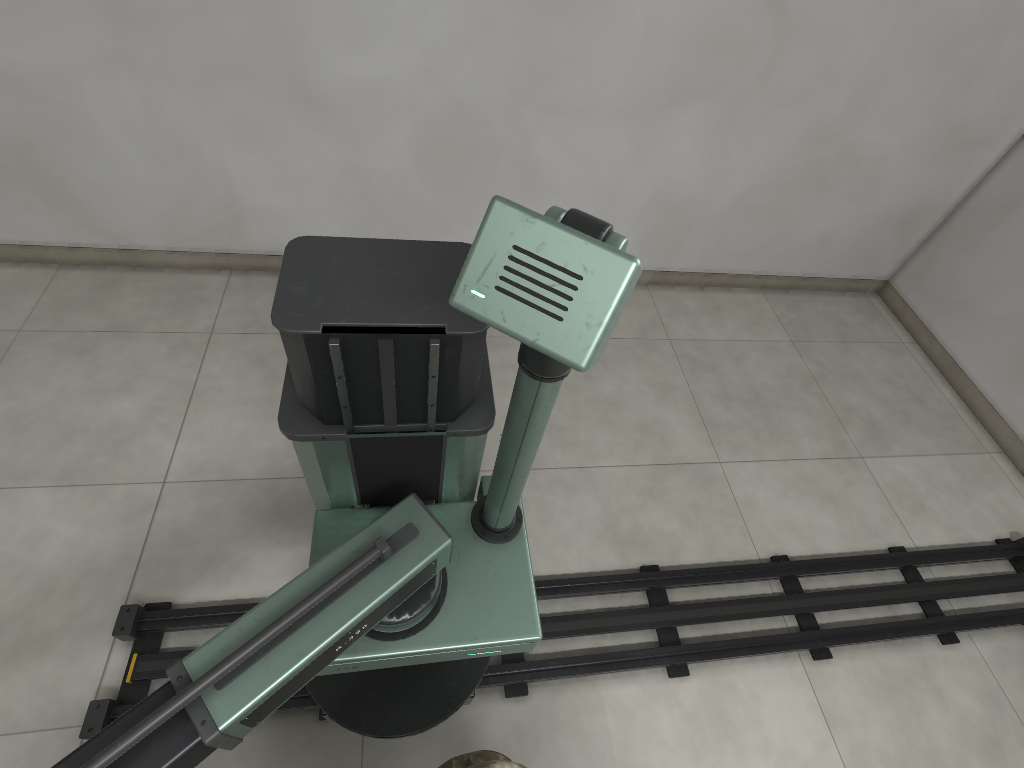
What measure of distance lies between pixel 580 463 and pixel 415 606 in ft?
3.60

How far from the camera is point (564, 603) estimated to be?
1465mm

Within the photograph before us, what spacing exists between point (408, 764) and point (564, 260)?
51.22 inches

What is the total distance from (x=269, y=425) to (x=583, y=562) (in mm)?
1088

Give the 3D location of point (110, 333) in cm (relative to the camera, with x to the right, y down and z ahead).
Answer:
(-140.6, -17.7, 180.2)

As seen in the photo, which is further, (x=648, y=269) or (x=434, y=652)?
(x=648, y=269)

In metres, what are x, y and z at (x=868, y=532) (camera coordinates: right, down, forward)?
(1.220, 0.508, 1.761)

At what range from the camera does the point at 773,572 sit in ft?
5.17

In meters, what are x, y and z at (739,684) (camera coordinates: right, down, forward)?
(0.620, 0.819, 1.402)

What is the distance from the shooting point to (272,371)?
180.5 centimetres

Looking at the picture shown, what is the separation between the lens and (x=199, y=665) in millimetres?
562

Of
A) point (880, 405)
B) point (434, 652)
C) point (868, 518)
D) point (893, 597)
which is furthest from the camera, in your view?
point (880, 405)

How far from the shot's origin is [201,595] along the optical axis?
134.1 centimetres

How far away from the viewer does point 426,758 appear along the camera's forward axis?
1.20 metres

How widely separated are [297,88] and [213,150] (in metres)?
0.37

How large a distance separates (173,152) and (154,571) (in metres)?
1.31

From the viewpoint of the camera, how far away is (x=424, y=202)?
6.396 ft

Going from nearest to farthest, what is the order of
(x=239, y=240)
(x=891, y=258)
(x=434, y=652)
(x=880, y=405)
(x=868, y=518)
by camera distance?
(x=434, y=652) → (x=868, y=518) → (x=239, y=240) → (x=880, y=405) → (x=891, y=258)

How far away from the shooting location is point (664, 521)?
5.485 feet

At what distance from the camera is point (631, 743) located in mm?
1281

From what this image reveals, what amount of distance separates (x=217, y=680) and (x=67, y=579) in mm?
1157

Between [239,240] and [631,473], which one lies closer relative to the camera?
[631,473]

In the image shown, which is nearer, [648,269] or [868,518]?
[868,518]
